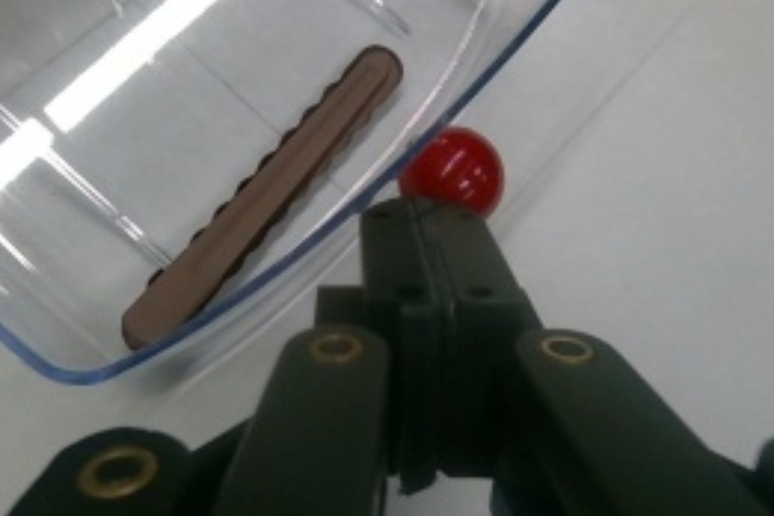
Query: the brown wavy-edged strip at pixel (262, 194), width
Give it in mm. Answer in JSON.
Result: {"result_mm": 10}
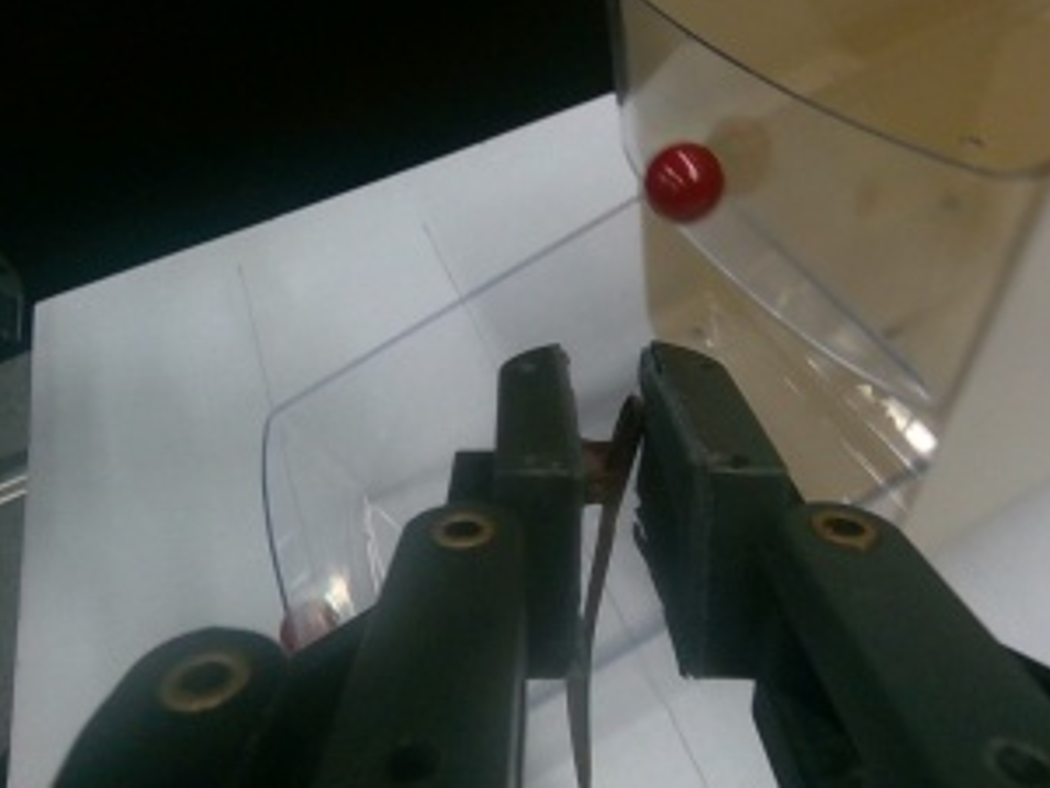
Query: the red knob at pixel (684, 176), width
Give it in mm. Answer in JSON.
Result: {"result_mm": 16}
